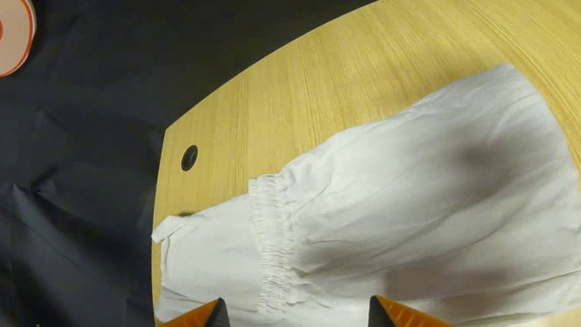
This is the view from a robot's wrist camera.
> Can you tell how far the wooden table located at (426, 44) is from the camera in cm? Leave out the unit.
27.6
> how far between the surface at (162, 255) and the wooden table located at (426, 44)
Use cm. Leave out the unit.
55.1
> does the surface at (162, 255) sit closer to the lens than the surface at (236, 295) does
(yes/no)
no
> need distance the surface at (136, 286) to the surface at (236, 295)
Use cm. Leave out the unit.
46.3
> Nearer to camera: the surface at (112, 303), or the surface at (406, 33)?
surface at (406, 33)
